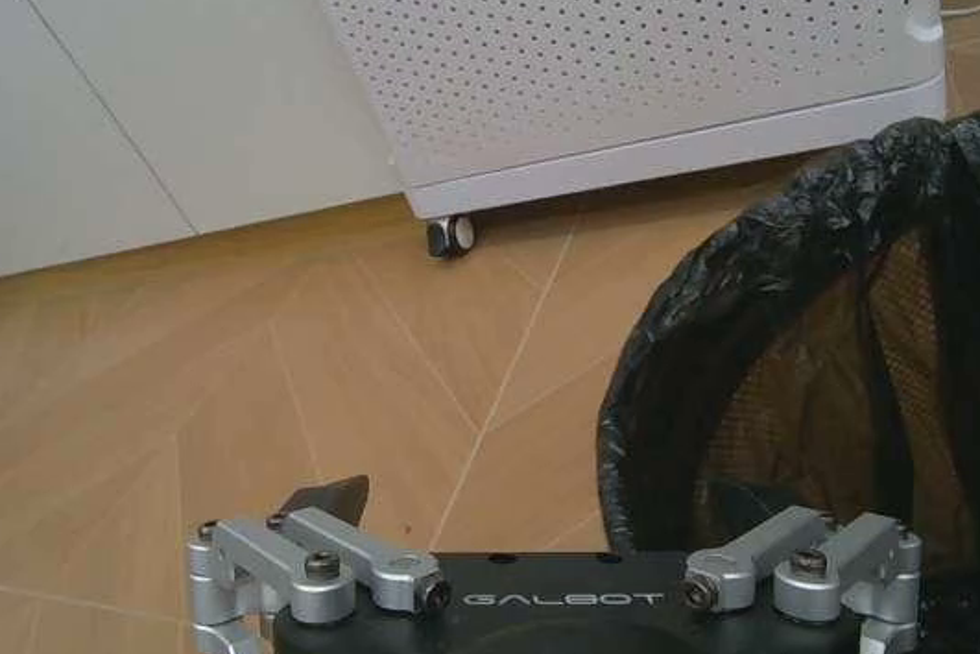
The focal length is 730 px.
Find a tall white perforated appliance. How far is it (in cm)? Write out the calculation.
Position in the image: (556, 30)
Endpoints: (342, 44), (942, 44)
Apparent size = 942 - 342 = 600 px
Actual size: about 54.5 cm
Depth = focal length * actual size / apparent size = 730 * 54.5 / 600 = 66.3 cm
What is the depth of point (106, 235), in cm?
114.4
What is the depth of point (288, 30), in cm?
79.4
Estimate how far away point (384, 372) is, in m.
0.750
